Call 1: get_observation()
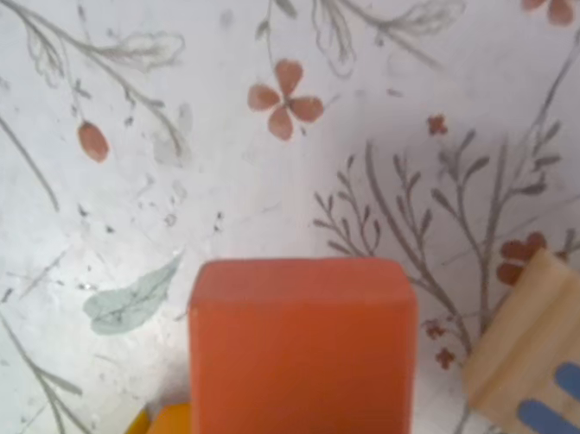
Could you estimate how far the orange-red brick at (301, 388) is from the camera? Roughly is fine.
77mm
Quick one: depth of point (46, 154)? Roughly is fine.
126mm
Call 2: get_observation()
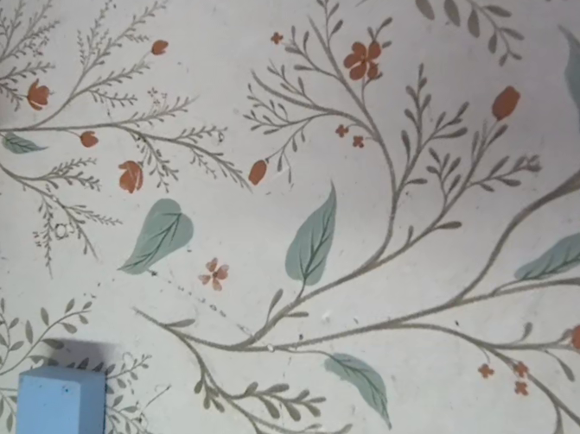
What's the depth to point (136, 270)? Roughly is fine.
222mm
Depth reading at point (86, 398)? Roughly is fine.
214mm
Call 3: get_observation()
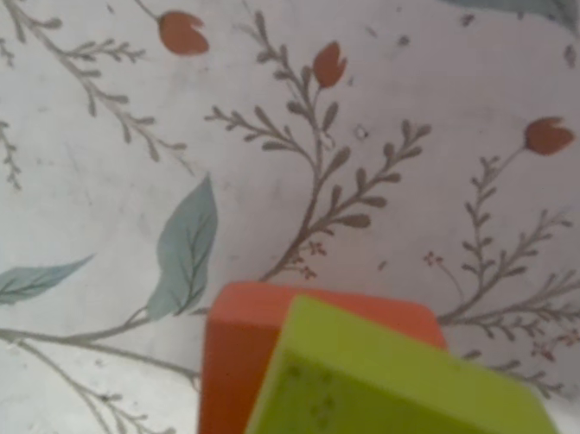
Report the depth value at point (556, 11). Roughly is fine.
101mm
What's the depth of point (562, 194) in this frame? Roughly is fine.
107mm
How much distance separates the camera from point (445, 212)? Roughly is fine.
110mm
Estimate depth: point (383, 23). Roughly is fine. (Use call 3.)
104mm
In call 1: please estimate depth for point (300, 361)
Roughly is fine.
76mm
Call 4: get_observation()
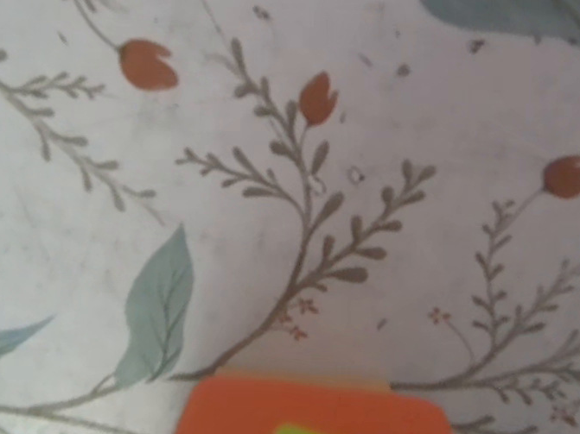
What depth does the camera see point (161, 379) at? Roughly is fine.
105mm
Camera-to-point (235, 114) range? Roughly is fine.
94mm
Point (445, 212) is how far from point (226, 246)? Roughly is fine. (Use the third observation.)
43mm
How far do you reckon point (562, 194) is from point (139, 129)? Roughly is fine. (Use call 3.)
81mm
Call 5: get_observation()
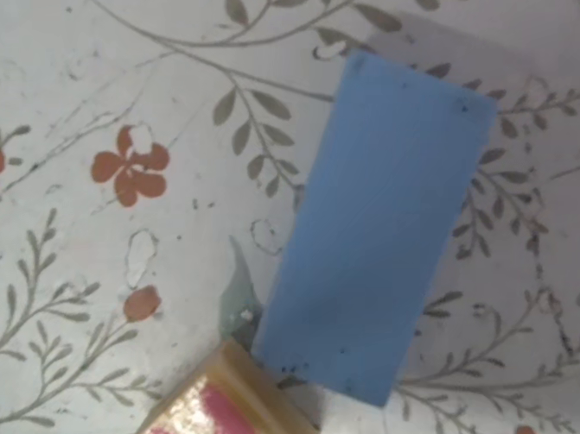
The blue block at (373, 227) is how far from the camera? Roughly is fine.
110mm
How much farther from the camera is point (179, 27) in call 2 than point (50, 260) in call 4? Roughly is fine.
116mm
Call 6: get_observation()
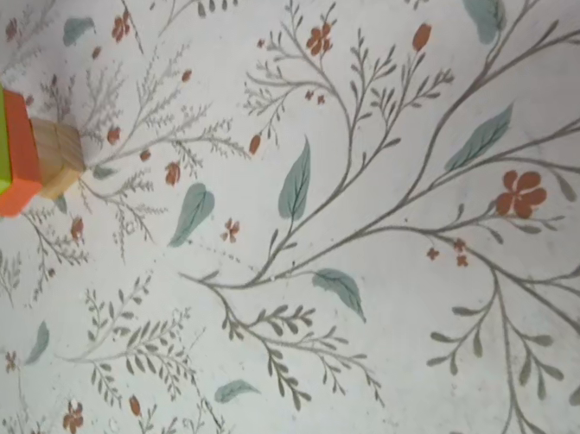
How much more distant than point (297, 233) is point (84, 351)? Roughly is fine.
70mm
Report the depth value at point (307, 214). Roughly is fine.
237mm
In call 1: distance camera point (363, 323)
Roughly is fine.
74mm
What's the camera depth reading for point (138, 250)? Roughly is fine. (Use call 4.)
100mm
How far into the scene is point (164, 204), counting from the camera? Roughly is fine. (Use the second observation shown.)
219mm
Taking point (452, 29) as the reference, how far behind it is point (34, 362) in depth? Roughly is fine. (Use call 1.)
27mm
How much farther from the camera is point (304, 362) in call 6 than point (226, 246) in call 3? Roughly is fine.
114mm
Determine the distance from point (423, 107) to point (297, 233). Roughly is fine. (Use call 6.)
69mm
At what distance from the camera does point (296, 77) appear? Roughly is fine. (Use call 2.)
202mm
